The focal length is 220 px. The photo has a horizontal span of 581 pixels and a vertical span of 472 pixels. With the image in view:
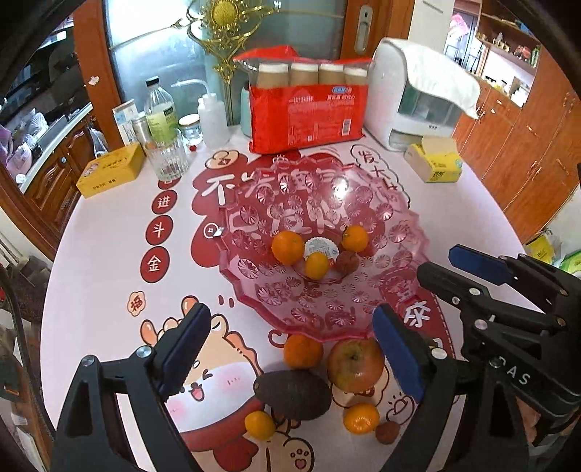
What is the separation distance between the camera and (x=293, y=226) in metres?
0.349

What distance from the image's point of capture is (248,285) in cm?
23.2

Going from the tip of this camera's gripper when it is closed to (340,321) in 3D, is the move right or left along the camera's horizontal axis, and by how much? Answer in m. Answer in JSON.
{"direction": "right", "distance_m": 0.054}

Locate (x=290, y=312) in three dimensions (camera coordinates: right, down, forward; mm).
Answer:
(2, 68, 223)

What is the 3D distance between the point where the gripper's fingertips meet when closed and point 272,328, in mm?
152

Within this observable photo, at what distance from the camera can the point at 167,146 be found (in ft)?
1.139

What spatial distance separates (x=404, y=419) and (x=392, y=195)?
1.072 feet

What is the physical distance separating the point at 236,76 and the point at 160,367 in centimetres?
62.3

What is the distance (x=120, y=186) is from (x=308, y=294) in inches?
18.89

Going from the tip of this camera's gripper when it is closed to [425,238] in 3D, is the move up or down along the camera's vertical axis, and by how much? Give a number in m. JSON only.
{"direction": "up", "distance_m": 0.046}

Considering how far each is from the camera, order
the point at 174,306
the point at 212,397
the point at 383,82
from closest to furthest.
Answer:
the point at 212,397, the point at 174,306, the point at 383,82

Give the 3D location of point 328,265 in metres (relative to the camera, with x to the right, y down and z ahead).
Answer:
(0.052, 0.025, 0.289)

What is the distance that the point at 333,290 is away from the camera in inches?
11.33

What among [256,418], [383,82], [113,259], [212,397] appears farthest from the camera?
[383,82]

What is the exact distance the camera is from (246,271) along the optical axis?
0.251 m

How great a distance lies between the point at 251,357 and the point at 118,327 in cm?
20.5

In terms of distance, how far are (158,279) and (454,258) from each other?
0.361 m

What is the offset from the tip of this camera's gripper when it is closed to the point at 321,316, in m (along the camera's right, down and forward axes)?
(0.035, 0.041, 0.102)

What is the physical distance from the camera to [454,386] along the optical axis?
48mm

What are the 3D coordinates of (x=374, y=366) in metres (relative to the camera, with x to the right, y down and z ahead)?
(0.087, 0.123, 0.193)

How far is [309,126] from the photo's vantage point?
42.0 centimetres

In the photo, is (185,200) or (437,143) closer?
(185,200)

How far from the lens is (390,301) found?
0.232 metres

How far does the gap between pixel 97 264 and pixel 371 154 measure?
632 mm

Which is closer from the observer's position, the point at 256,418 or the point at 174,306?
the point at 256,418

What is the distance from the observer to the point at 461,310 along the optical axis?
9.0 centimetres

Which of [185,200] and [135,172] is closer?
[185,200]
